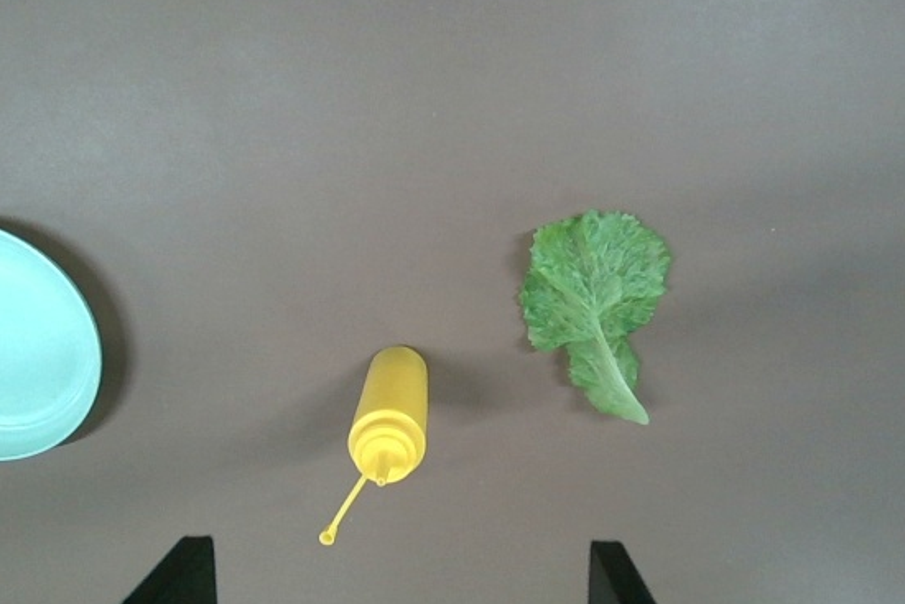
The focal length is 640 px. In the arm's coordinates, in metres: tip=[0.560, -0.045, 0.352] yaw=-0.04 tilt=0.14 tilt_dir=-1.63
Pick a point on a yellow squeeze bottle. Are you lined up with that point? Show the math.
Yellow squeeze bottle: at (389, 432)
Going straight down, the gripper lands at: (433, 288)
Offset right in the picture ≈ -0.025 m
Offset up in the picture ≈ -0.059 m
Picture right, in the arm's axes = (cos(yaw), sin(yaw)) = (cos(-0.04), sin(-0.04)) = (0.999, -0.040)
Picture up, in the arm's axes = (-sin(yaw), cos(yaw)) = (0.040, 0.999)
Move = offset right × picture right + offset up × picture up = -0.025 × (0.999, -0.040) + (-0.059) × (0.040, 0.999) = (-0.027, -0.058) m
Goal = tip + move = (0.560, -0.045) + (-0.027, -0.058) = (0.533, -0.103) m
Distance to move = √((-0.027)² + (-0.058)²) = 0.064 m
Lined up (within 0.02 m)? 0.064 ≥ 0.02, so no
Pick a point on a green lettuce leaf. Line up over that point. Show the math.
Green lettuce leaf: at (594, 283)
Going straight down, the gripper lands at: (433, 288)
Offset right in the picture ≈ 0.123 m
Offset up in the picture ≈ 0.007 m
Picture right, in the arm's axes = (cos(yaw), sin(yaw)) = (cos(-0.04), sin(-0.04)) = (0.999, -0.040)
Picture up, in the arm's axes = (-sin(yaw), cos(yaw)) = (0.040, 0.999)
Move = offset right × picture right + offset up × picture up = 0.123 × (0.999, -0.040) + 0.007 × (0.040, 0.999) = (0.123, 0.002) m
Goal = tip + move = (0.560, -0.045) + (0.123, 0.002) = (0.683, -0.043) m
Distance to move = √(0.123² + 0.002²) = 0.123 m
Lined up before the move (within 0.02 m)? 0.123 ≥ 0.02, so no
